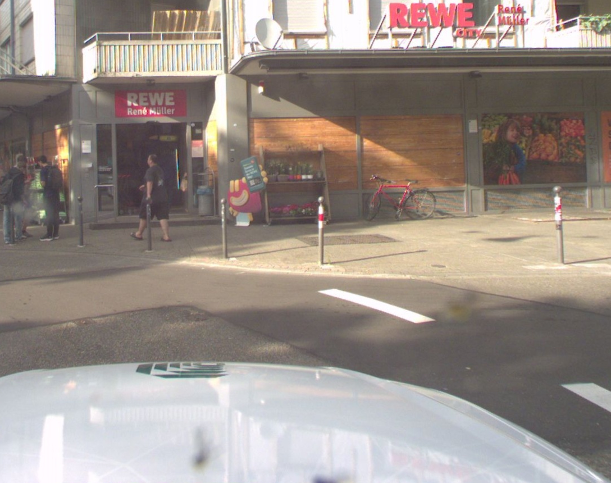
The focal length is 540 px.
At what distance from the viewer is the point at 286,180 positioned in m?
12.7

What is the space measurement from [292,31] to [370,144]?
327 centimetres

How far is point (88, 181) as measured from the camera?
41.4 ft

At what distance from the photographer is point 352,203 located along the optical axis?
44.9ft

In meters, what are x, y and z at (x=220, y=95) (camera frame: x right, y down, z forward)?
(-2.02, -3.37, 12.45)

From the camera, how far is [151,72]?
12.0m

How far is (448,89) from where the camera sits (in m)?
14.1

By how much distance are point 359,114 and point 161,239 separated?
585cm

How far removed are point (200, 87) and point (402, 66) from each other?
4.80 m

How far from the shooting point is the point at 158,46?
12.0 metres

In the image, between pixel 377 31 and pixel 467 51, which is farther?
pixel 377 31

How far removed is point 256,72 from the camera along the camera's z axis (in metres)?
12.3

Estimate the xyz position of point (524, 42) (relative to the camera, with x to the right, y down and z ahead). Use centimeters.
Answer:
(524, -495, 1467)

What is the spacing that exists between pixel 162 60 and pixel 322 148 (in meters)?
4.30

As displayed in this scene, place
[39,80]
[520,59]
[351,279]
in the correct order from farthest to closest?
[520,59]
[39,80]
[351,279]

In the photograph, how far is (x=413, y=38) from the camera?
1378 centimetres

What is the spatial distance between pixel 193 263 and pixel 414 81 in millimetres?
8110

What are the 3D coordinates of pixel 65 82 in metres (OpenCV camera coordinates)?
(-5.86, -3.80, 12.13)

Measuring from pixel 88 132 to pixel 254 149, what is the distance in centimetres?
414

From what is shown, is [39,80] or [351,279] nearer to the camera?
[351,279]

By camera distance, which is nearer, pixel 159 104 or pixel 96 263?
pixel 96 263

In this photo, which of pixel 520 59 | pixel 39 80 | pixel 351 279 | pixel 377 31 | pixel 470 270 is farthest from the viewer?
pixel 377 31

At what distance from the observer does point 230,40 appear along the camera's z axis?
1232 centimetres
